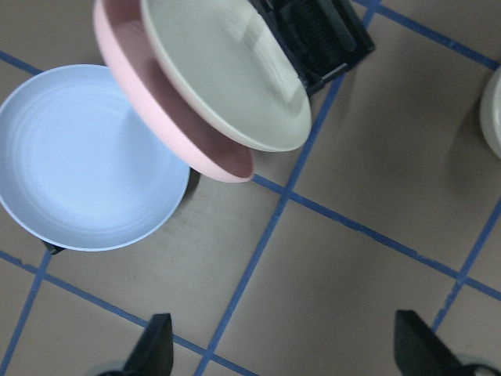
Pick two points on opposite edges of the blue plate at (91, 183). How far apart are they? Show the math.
Real span: about 21.0 cm
Edges: (16, 90), (139, 239)
Apparent span = sqrt((139 - 16)^2 + (239 - 90)^2) = 193 px
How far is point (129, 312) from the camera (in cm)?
48.0
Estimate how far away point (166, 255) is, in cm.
46.8
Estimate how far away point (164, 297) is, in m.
0.475
